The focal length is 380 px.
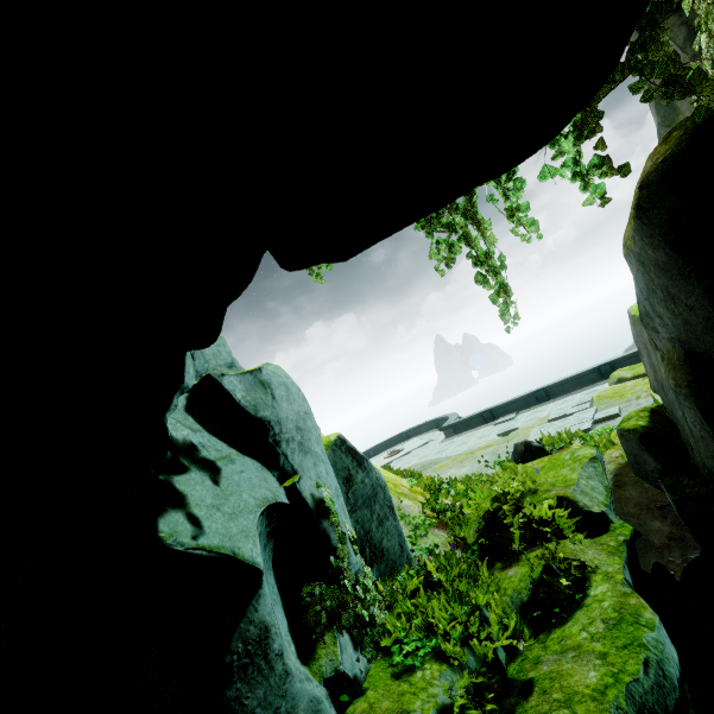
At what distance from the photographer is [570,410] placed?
49.7ft

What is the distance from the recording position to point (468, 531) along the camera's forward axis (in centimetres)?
749

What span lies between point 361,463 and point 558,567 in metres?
3.48

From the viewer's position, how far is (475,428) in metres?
25.7

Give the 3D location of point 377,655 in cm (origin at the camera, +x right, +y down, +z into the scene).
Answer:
(24, 350, 444)

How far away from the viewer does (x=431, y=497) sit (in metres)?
8.91

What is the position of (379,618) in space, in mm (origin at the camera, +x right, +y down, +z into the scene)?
(310, 3580, 5190)

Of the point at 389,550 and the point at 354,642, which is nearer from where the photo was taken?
the point at 354,642

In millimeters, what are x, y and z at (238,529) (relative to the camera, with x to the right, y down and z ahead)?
(-1257, 1815, 4009)

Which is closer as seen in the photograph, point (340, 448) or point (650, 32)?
point (650, 32)

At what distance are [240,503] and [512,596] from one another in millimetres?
4025

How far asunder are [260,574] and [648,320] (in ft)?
19.3

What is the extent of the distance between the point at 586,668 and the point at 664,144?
576 cm

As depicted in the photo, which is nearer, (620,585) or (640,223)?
(640,223)

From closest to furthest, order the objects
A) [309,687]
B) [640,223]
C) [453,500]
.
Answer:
1. [309,687]
2. [640,223]
3. [453,500]

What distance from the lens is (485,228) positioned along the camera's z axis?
18.9 feet

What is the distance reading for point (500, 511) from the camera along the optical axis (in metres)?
6.78

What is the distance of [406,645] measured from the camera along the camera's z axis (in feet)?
15.2

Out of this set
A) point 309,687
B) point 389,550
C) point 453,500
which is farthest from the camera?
point 453,500

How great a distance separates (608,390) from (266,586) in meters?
16.6

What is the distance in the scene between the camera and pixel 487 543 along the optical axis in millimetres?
6728

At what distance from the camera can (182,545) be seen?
3.40 m

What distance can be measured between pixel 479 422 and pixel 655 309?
2193 cm
